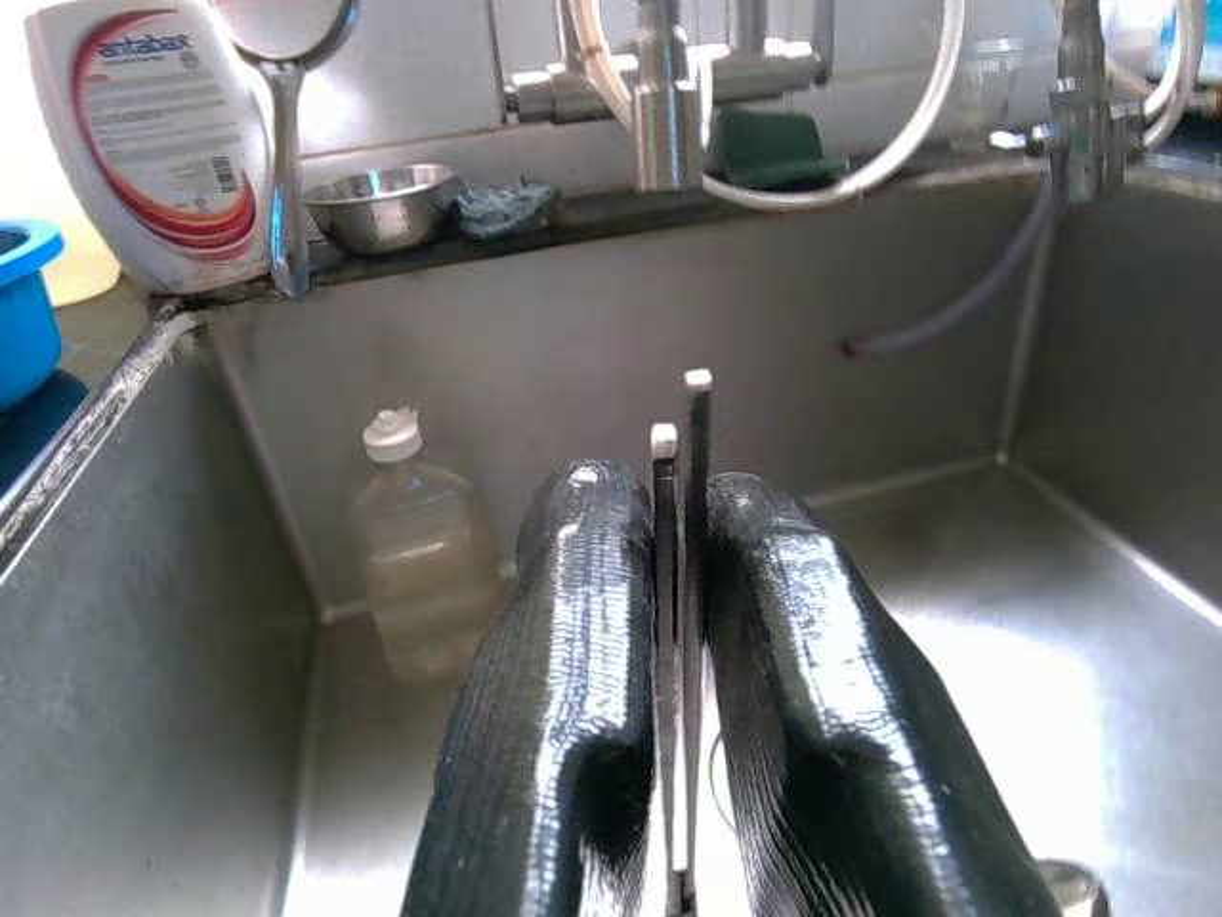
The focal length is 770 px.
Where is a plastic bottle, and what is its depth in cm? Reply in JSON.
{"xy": [149, 109], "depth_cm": 35.4}
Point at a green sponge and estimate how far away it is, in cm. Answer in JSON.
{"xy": [760, 151], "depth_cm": 47.3}
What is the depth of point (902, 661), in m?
0.062
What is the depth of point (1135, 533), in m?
0.485
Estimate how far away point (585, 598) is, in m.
0.066
